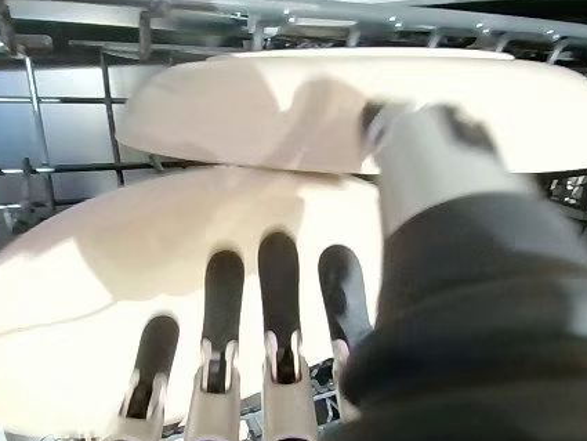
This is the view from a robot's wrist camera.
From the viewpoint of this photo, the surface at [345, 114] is 11.5 cm away.
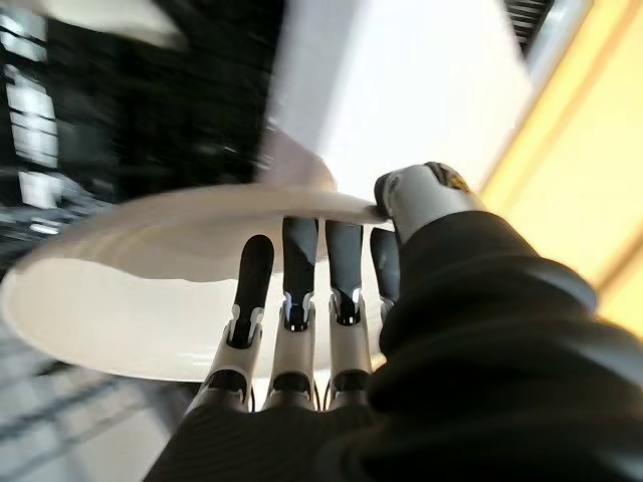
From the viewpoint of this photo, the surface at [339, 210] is 10.7 cm away.
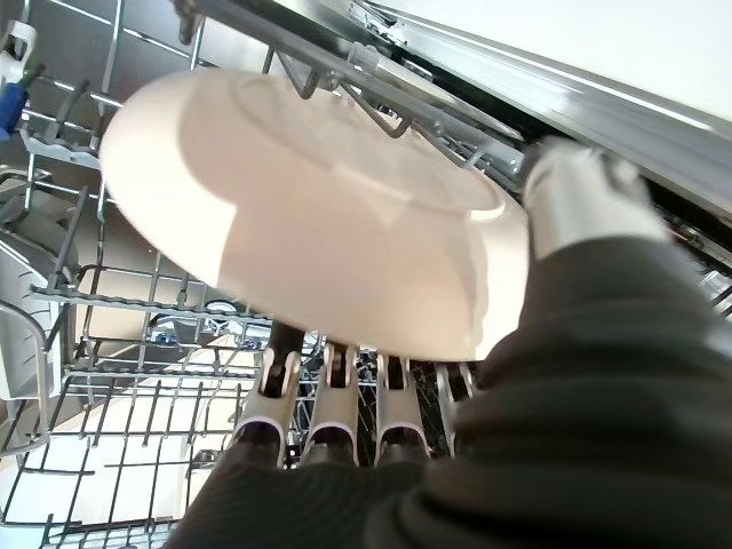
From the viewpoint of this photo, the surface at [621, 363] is 5.0 cm away.
